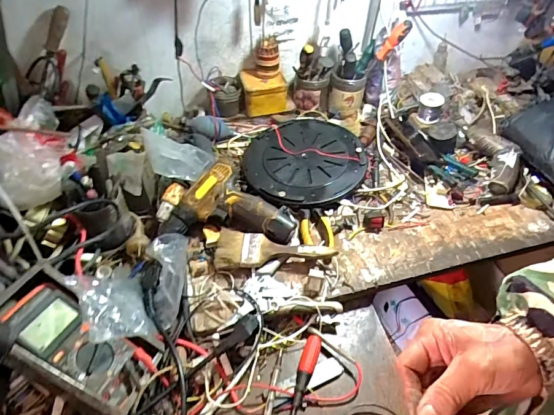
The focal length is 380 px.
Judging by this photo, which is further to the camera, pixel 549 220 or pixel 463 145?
pixel 463 145

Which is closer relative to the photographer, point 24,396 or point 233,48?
point 24,396

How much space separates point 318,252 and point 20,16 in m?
0.675

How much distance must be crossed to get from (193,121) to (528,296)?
27.83 inches

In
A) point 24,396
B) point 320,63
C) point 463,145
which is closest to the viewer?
point 24,396

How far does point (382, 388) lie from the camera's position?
1.755 ft

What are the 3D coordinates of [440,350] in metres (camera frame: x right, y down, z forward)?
(0.142, 0.125, 0.333)

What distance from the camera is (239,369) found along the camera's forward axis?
0.532m

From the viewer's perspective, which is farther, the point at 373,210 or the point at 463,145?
the point at 463,145

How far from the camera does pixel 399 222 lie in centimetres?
72.0

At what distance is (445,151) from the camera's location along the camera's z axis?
0.860 metres

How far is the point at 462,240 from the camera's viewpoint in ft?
2.260

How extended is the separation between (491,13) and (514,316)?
998 millimetres

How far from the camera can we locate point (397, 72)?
0.983 metres

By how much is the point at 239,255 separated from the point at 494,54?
3.214 ft

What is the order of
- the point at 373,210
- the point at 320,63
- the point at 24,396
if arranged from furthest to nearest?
the point at 320,63 > the point at 373,210 > the point at 24,396

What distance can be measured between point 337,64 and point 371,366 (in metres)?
0.690

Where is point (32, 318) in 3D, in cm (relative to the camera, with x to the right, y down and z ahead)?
(-30.3, 13.7, 47.3)

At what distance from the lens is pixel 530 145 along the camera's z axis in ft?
2.618

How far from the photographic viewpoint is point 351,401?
515 millimetres

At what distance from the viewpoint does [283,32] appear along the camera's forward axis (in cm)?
99.7

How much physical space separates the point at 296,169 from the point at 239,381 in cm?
40.6

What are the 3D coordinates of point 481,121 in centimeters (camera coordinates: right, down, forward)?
(49.1, -20.6, 91.9)
